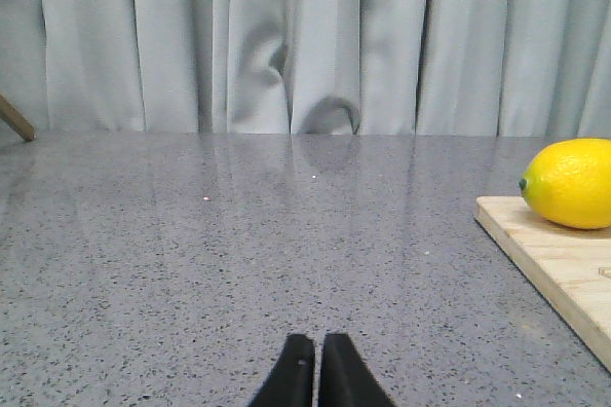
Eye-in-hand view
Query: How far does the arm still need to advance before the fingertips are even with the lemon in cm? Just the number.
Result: 22.8
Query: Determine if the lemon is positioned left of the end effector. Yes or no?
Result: No
